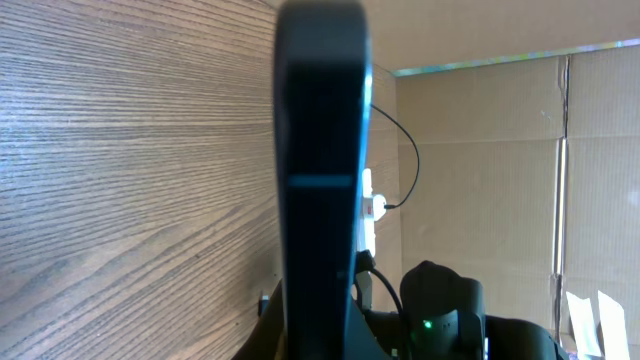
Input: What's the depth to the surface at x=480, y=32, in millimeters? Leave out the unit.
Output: 672
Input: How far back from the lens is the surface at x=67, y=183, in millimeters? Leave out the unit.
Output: 226
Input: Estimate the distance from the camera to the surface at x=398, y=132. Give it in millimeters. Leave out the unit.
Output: 1043
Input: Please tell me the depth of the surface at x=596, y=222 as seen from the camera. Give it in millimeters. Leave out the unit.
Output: 841
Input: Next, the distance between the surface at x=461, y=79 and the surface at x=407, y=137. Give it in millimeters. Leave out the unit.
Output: 227
